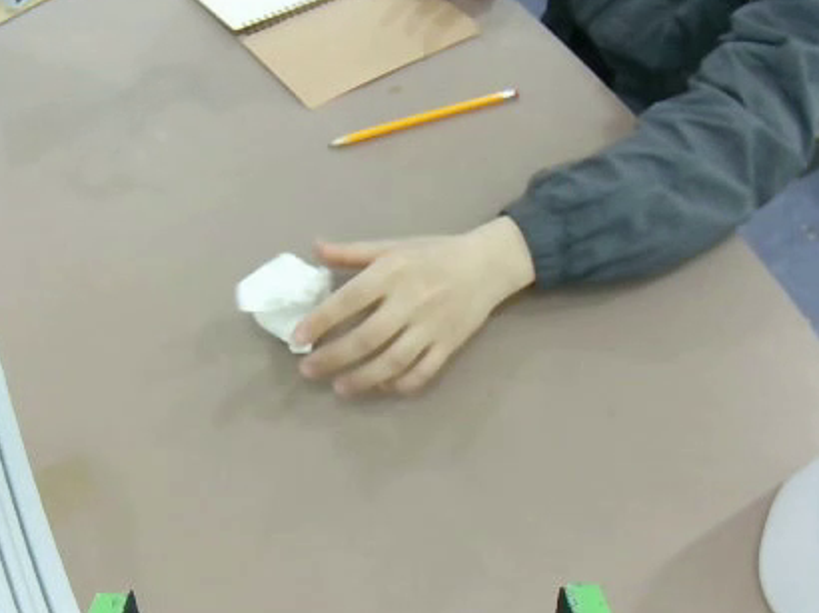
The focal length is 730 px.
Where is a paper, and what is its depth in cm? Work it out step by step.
Location: (282, 294)
Opposite edges: (268, 331), (298, 259)
Size in pixels = √((298 - 268)² + (331 - 259)²) = 78 px
Real size ≈ 5.7 cm
Distance = focal length × real size / size in pixels = 730 × 5.7 / 78 = 53.3 cm
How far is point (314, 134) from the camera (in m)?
0.605
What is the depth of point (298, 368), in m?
0.514
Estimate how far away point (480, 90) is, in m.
0.623
